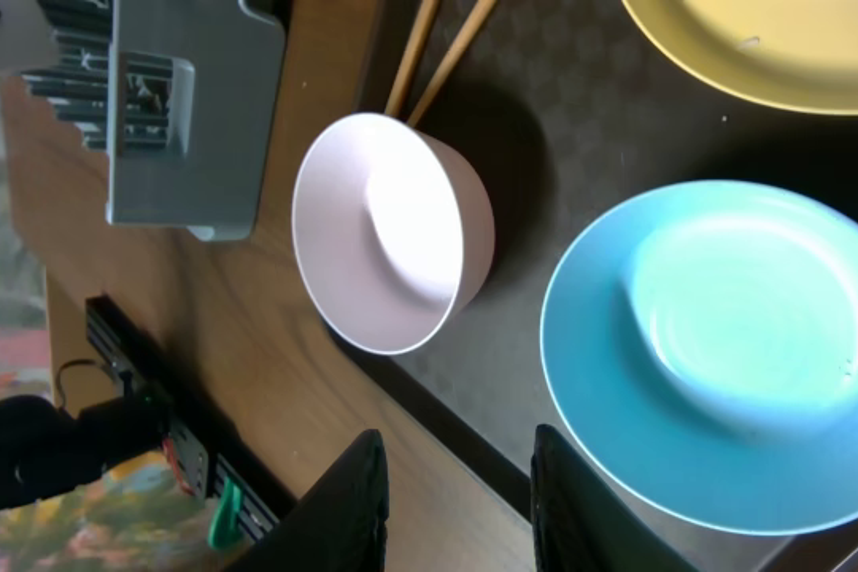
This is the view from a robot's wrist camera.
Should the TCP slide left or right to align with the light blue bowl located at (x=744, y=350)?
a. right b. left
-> a
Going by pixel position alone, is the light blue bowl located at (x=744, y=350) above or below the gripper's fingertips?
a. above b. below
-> a
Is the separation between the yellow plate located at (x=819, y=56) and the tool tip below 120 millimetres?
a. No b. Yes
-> a
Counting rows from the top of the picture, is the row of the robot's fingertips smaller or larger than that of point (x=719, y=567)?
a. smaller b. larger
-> a
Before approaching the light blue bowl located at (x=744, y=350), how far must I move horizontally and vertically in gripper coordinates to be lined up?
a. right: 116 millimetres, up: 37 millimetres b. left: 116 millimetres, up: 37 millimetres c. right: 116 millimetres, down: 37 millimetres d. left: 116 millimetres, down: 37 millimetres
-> c
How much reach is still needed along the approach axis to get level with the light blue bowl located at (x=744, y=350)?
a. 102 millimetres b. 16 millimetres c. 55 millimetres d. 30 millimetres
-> a
